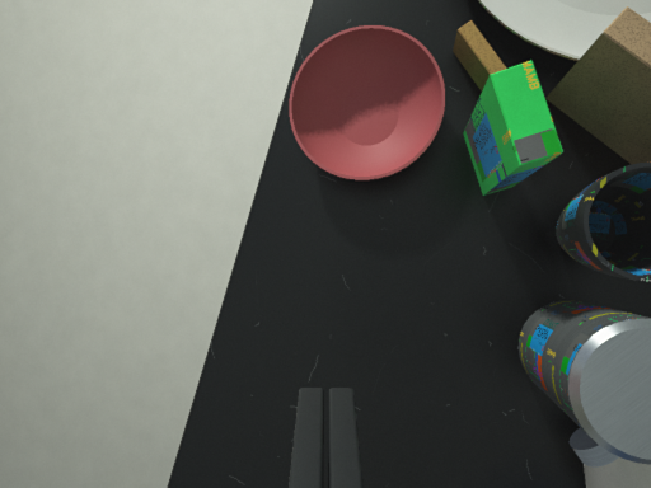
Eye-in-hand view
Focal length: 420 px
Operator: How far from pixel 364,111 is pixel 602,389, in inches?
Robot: 10.1
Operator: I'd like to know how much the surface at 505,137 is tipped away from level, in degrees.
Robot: 88
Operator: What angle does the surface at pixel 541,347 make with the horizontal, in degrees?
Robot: 90
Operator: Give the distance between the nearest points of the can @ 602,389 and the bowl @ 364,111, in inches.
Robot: 5.7
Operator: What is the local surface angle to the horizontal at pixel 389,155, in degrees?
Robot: 32
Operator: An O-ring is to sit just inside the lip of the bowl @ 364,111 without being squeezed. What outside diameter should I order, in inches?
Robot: 4.5
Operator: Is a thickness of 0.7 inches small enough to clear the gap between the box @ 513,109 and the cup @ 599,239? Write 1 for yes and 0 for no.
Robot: 1
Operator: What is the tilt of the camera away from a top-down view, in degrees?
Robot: 11
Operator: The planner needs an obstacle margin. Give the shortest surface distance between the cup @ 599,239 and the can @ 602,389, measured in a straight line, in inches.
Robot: 0.8
